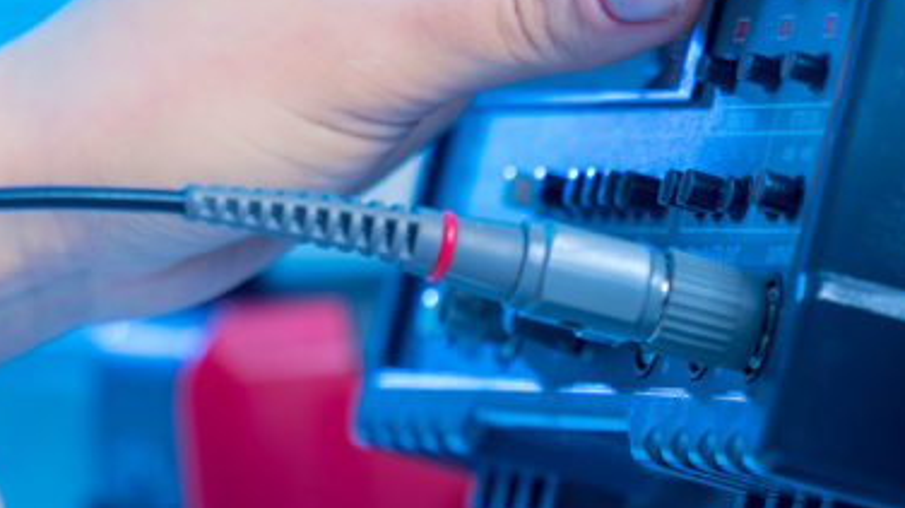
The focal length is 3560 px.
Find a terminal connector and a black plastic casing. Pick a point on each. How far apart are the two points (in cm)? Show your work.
Terminal connector: at (533, 270), depth ≈ 54.7 cm
Black plastic casing: at (817, 263), depth ≈ 53.2 cm
Gap across the image ≈ 4.3 cm
Depth gap = 54.7 - 53.2 = 1.5 cm
Distance = √(gap across the image² + depth gap²) = √(4.3² + 1.5²) = 4.6 cm
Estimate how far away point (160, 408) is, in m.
0.889
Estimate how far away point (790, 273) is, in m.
0.537
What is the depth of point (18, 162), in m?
0.648
